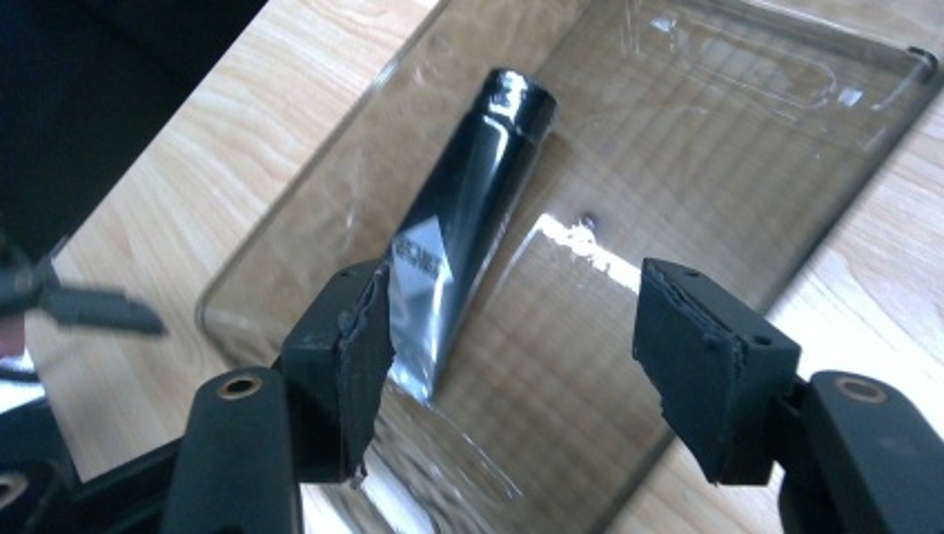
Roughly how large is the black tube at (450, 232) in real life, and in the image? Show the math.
Actual size ≈ 13.9 cm
Endpoints: (394, 360), (519, 75)
Size in the image = √((519 - 394)² + (360 - 75)²) = 311 px
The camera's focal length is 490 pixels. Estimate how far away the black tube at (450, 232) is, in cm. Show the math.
Depth = focal length · actual size / size in the image = 490 · 13.9 / 311 = 21.9 cm
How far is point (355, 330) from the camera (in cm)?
7.8
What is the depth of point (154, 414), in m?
0.280
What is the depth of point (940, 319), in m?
0.165
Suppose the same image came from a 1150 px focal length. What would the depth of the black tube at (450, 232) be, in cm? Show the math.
Depth = focal length · actual size / size in the image = 1150 · 13.9 / 311 = 51.4 cm
